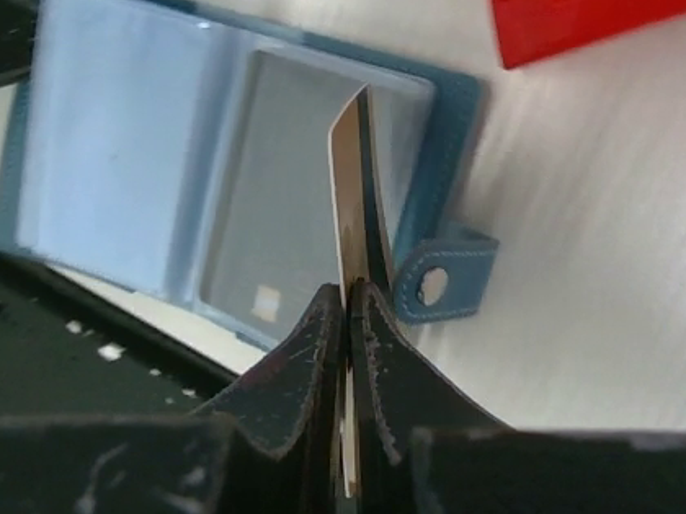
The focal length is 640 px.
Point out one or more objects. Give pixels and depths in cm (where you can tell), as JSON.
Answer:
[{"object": "grey pocket", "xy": [276, 180], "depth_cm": 20.5}, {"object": "red bin", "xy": [628, 8], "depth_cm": 11.1}, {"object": "gold credit card", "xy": [355, 196]}]

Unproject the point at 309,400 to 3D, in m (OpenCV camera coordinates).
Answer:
(-0.004, 0.018, 0.083)

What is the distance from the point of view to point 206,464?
0.033 metres

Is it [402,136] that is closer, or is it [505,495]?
[505,495]

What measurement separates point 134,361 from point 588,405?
0.531 feet

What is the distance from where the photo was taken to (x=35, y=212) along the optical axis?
22.9cm

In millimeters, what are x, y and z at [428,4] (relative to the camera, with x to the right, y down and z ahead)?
(25, -75, 183)

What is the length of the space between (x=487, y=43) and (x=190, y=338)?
14.6 centimetres

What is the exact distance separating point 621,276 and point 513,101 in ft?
0.192

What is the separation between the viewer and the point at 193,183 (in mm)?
212

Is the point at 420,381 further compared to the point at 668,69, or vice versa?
the point at 668,69

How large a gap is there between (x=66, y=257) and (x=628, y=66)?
7.65 inches

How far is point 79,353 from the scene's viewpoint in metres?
0.256

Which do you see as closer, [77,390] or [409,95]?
[409,95]

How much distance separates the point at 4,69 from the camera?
0.203 meters

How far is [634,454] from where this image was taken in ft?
0.109

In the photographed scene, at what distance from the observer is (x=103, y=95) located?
20.9 centimetres

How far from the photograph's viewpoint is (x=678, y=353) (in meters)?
0.179
